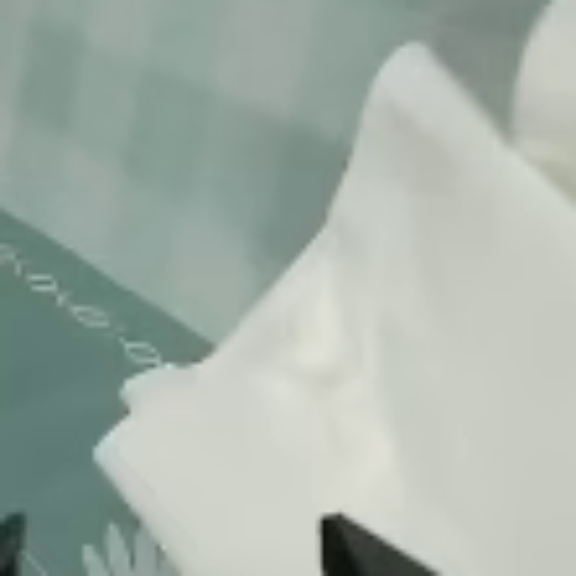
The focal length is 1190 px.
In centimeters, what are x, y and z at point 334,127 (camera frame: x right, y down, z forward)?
(1.4, -4.9, 36.7)

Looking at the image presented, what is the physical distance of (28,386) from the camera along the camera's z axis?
50.9 centimetres

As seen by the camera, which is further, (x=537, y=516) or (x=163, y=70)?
(x=163, y=70)

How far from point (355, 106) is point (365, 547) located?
20.3cm

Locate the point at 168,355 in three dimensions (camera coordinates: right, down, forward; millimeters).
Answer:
(-44, 25, 435)

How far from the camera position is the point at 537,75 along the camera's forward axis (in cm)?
30.7

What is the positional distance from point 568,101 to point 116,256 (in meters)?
0.208

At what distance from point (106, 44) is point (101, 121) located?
30 millimetres

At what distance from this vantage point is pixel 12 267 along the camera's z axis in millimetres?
515

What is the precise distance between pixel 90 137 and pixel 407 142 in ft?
0.554

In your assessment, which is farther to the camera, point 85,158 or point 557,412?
point 85,158

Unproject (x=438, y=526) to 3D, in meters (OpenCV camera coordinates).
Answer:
(0.041, 0.066, 0.334)

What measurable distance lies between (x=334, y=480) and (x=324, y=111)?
0.112 m

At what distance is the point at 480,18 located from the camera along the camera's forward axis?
32.4 cm

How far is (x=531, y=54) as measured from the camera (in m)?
0.307

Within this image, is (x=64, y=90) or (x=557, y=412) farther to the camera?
(x=64, y=90)

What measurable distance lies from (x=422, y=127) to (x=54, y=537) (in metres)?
0.260

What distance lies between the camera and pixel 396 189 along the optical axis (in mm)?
345

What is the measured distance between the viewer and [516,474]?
1.038ft

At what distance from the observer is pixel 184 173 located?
0.424 m

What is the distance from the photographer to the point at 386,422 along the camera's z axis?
0.347 m
